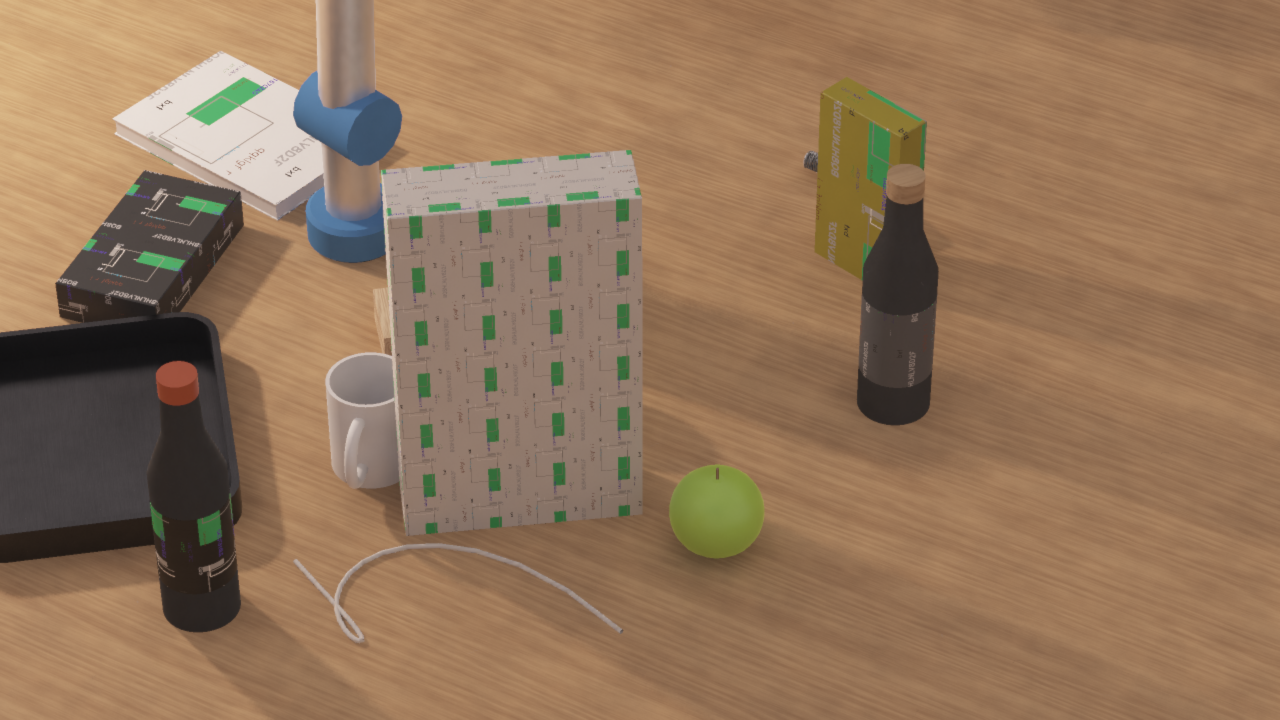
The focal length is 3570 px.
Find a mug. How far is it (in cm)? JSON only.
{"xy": [363, 420], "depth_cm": 280.1}
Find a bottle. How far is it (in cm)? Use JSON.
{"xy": [898, 308], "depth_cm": 282.8}
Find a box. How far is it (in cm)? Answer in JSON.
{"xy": [859, 168], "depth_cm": 298.3}
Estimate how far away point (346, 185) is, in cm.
303.6
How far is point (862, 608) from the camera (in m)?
2.740
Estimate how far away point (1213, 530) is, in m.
2.808
